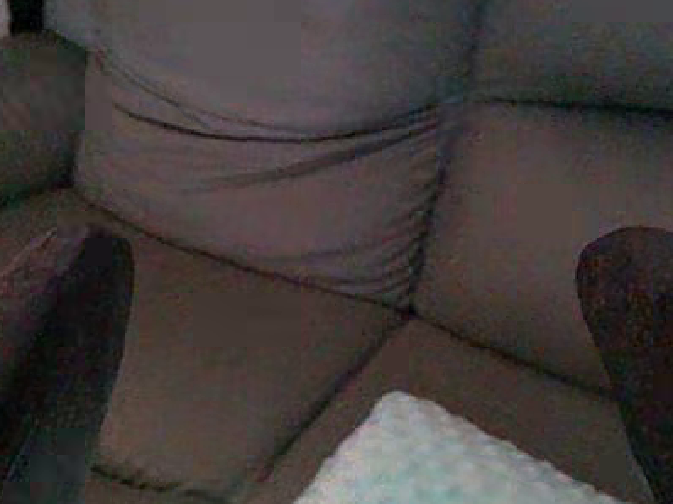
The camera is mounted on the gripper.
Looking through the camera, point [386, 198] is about 72.7 centimeters away.
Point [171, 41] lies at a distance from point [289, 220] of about 24.7 centimeters.
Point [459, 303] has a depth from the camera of 69.8 centimeters.
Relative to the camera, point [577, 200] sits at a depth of 62.6 centimeters.
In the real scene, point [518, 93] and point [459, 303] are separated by 21.4 centimeters, point to point.
